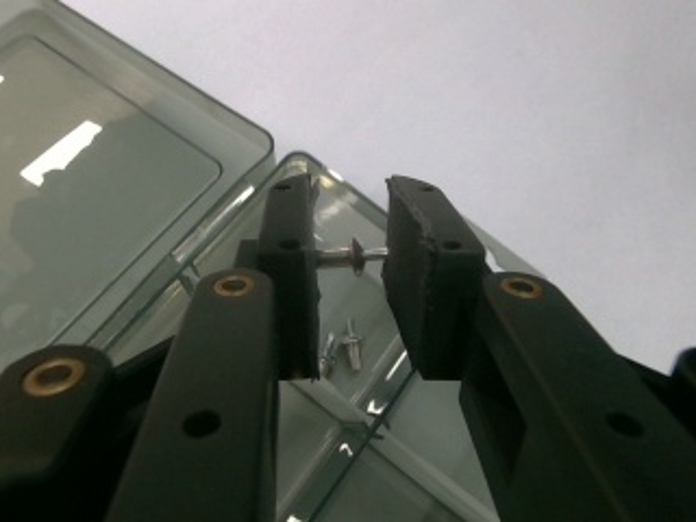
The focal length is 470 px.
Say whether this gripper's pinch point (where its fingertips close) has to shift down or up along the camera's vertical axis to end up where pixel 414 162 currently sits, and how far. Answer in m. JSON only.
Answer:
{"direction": "up", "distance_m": 0.036}

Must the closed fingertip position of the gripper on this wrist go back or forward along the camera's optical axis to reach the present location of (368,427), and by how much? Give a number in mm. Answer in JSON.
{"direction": "forward", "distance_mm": 49}

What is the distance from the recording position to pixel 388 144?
0.20 metres

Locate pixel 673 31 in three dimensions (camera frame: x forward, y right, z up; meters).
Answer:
(0.246, 0.164, 0.116)

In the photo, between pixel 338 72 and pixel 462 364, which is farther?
pixel 338 72

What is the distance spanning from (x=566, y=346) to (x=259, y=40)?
18.4cm

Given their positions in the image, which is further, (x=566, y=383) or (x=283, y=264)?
(x=283, y=264)

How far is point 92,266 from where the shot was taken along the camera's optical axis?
157 millimetres

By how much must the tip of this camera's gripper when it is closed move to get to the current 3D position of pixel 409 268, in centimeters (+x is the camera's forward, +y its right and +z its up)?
(-0.7, 1.4, -0.6)

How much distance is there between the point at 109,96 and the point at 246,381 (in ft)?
0.53

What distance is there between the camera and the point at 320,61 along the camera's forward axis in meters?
0.20

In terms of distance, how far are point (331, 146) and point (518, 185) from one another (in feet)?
0.26

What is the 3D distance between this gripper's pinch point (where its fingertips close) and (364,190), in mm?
82

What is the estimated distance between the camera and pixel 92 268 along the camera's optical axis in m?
0.16

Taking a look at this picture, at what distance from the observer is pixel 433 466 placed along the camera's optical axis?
0.16m

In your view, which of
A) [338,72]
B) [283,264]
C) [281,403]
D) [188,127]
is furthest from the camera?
[338,72]

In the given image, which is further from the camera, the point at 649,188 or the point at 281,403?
the point at 649,188

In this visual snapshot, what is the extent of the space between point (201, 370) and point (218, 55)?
6.75 inches

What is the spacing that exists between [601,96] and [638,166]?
3.7 cm

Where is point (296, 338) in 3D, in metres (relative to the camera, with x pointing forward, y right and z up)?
(0.091, -0.010, -0.015)

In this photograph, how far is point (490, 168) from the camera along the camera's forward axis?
0.20 metres

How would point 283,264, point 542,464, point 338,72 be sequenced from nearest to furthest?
point 542,464, point 283,264, point 338,72

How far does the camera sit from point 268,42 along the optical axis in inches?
7.94

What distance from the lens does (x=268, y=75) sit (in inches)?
7.72

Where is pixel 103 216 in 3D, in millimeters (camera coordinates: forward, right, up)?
(164, -87, 16)

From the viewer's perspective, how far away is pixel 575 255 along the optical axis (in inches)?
7.60

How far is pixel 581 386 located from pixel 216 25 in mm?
202
